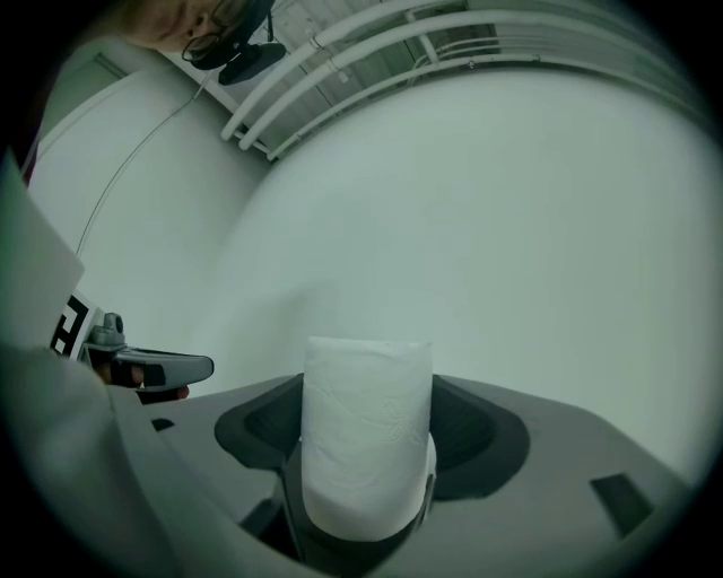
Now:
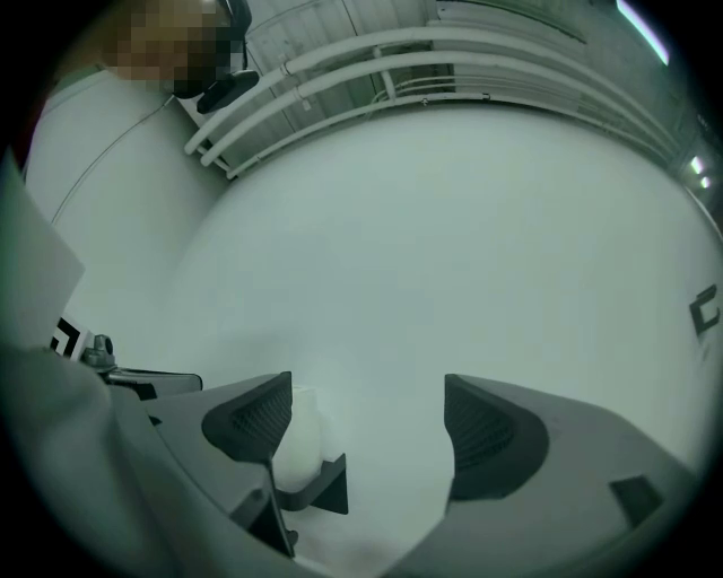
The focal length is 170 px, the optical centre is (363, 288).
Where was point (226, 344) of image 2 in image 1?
[269, 321]
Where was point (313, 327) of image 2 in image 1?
[386, 298]
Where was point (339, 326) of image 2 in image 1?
[426, 296]
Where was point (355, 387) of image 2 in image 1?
hidden
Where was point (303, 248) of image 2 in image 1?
[362, 206]
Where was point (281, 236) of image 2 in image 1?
[333, 198]
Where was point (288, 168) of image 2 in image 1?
[331, 139]
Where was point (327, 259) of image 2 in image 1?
[397, 214]
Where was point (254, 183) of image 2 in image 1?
[295, 160]
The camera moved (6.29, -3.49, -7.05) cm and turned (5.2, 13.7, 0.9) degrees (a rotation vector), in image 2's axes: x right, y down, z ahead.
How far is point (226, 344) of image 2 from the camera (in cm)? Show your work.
In image 1: (269, 321)
Lens distortion: too large to triangulate
Estimated depth ≈ 31.6 cm
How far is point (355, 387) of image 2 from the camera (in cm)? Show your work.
In image 1: hidden, so can't triangulate
Estimated depth ≈ 21.3 cm
